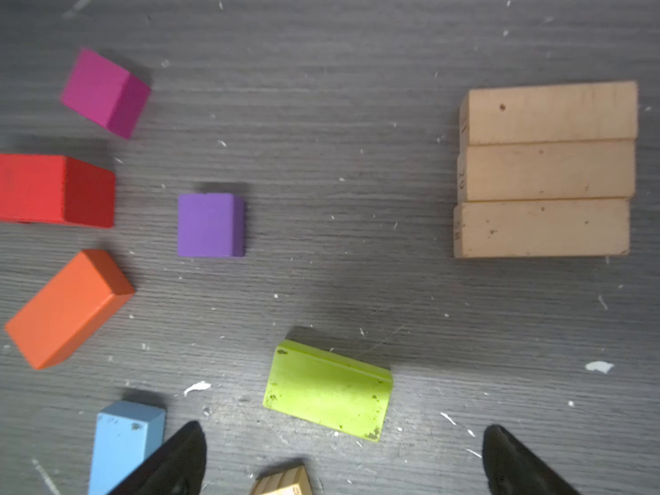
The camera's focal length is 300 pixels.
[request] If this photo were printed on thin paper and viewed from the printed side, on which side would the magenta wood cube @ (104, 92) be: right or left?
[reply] left
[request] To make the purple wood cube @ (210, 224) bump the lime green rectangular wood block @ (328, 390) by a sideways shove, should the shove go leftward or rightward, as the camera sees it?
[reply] rightward
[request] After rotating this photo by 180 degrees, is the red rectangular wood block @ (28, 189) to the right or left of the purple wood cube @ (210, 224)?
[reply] right
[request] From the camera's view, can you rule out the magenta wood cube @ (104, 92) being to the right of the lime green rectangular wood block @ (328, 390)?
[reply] yes
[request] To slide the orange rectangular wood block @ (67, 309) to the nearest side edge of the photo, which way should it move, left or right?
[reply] left
